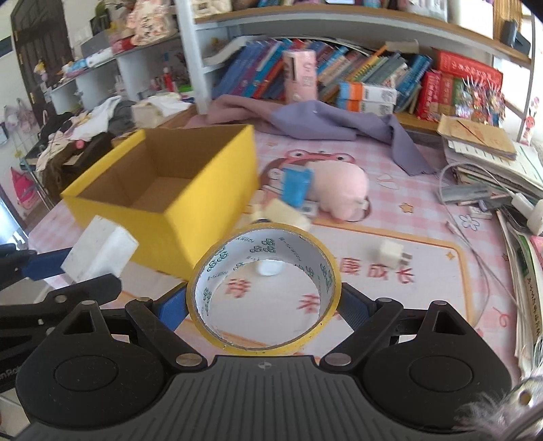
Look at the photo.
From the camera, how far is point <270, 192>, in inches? 17 in
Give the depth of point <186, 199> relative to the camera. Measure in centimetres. 25 cm
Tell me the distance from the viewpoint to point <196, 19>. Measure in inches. 20 in
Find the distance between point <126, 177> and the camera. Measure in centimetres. 42 cm
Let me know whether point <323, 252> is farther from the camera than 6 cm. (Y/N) Y
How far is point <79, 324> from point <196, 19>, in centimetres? 76 cm
